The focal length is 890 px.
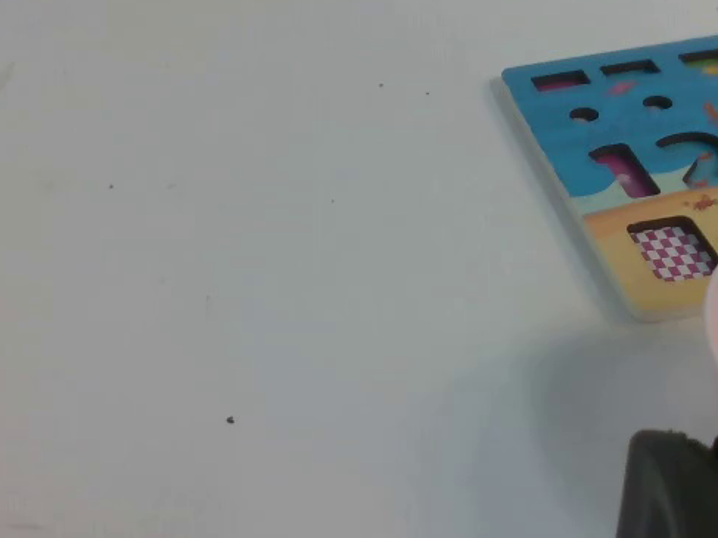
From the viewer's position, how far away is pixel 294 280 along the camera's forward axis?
33.8 centimetres

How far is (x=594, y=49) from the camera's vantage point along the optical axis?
46.4 cm

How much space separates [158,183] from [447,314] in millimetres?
155

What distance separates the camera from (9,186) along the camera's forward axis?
1.338 feet

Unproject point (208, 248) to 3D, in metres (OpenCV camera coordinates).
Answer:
(-0.060, -0.008, 0.358)

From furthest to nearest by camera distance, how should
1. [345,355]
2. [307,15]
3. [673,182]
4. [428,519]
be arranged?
[307,15]
[673,182]
[345,355]
[428,519]

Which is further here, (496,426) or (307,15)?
(307,15)

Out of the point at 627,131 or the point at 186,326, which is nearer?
the point at 186,326

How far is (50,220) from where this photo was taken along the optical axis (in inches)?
15.10

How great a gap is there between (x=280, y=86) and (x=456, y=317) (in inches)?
7.85

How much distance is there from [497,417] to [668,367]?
0.06 m

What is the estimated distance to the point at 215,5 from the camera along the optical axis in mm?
553

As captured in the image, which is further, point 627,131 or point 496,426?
point 627,131

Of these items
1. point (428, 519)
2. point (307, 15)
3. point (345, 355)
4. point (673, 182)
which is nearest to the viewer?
point (428, 519)

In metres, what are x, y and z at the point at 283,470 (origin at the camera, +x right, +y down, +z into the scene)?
(-0.023, 0.061, 0.267)

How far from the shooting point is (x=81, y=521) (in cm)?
25.9

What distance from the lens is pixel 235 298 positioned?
0.33 metres

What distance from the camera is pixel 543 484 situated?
25.8 cm

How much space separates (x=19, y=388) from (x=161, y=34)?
28.3cm

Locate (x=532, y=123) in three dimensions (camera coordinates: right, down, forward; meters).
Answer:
(0.078, -0.065, 0.405)

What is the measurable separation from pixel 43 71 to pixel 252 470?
1.048ft

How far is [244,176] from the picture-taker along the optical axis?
0.40 meters

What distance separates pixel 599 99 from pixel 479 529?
237mm
